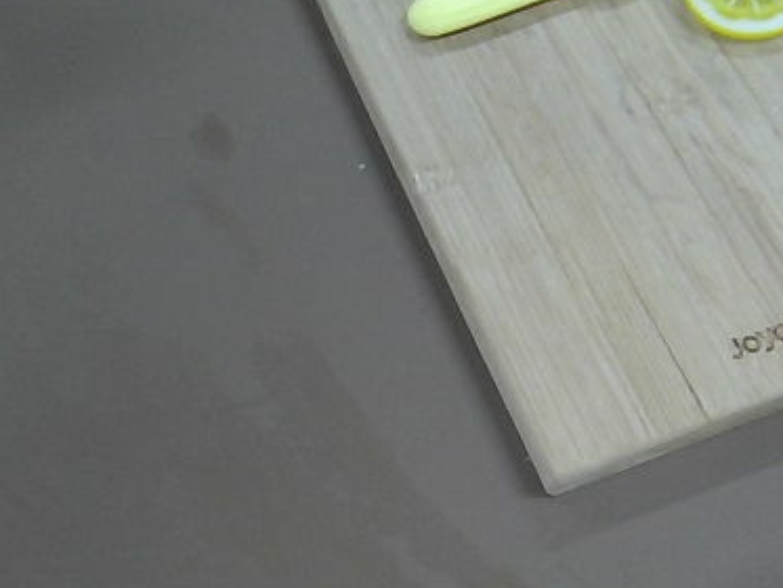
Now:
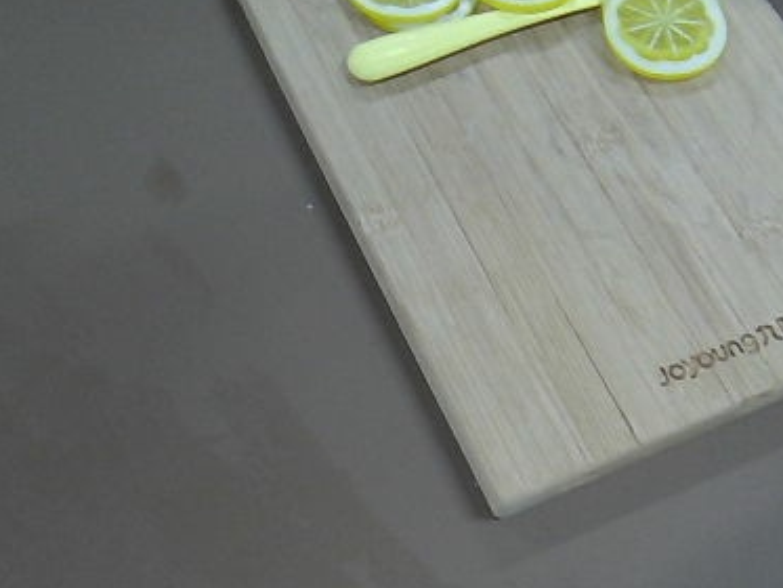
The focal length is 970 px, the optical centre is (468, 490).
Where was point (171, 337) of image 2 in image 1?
[213, 295]
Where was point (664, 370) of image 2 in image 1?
[737, 342]
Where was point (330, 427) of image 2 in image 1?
[376, 393]
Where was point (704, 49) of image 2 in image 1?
out of view
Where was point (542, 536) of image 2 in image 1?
[599, 515]
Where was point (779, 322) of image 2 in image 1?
out of view
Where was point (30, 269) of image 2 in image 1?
[72, 224]
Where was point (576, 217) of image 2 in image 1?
[645, 179]
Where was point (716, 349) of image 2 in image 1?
out of view
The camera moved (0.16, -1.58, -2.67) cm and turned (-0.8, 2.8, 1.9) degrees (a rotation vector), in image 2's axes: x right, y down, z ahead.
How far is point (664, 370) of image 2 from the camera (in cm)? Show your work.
In image 1: (737, 342)
Lens distortion: small
With the camera's turn undone = (737, 342) rotated by (0.8, -2.8, -1.9) degrees = (682, 322)
Disparity in y = 322 - 370 = -48 px
Pixels from centre = 322 - 490 = -168 px
Depth = (focal length × move down - pixels from centre × move ahead) / disparity = (970 × (-1.58) - (-168) × (-2.67)) / (-48) = (-1532.6 - 448.56) / (-48) = -1981.16 / (-48) = 41.3 cm
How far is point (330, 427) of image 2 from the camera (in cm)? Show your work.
In image 1: (376, 393)
Lens distortion: small
With the camera's turn undone = (376, 393) rotated by (0.8, -2.8, -1.9) degrees = (324, 383)
Disparity in y = 383 - 427 = -44 px
Pixels from centre = 383 - 490 = -107 px
Depth = (focal length × move down - pixels from centre × move ahead) / disparity = (970 × (-1.58) - (-107) × (-2.67)) / (-44) = (-1532.6 - 285.69) / (-44) = -1818.29 / (-44) = 41.3 cm
